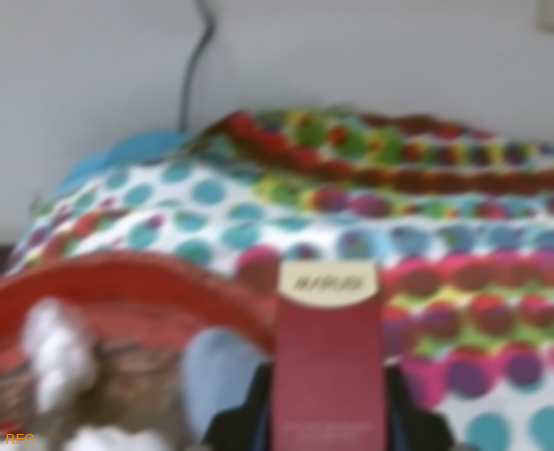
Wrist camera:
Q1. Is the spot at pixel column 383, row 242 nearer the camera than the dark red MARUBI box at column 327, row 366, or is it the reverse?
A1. The dark red MARUBI box at column 327, row 366.

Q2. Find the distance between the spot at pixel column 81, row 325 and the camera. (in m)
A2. Approx. 0.22m.

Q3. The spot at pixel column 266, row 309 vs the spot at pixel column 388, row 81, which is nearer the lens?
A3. The spot at pixel column 266, row 309.

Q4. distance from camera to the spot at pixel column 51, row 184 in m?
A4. Approx. 0.47m.

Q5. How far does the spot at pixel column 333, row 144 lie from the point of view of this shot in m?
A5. Approx. 0.33m.

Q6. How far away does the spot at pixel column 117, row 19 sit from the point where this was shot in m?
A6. Approx. 0.31m.

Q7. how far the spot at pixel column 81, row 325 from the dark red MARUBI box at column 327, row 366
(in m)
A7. Approx. 0.18m.

